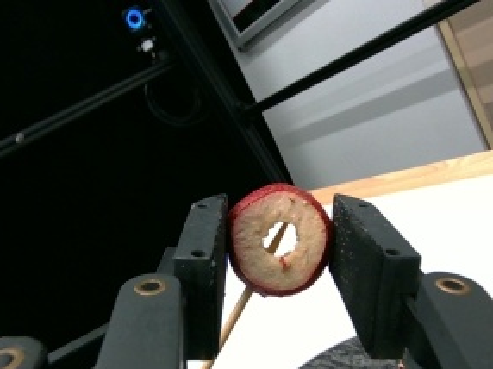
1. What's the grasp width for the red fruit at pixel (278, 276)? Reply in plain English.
It's about 1.1 in across.
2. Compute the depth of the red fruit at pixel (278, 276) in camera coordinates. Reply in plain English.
The camera is 4.1 in from the red fruit at pixel (278, 276).
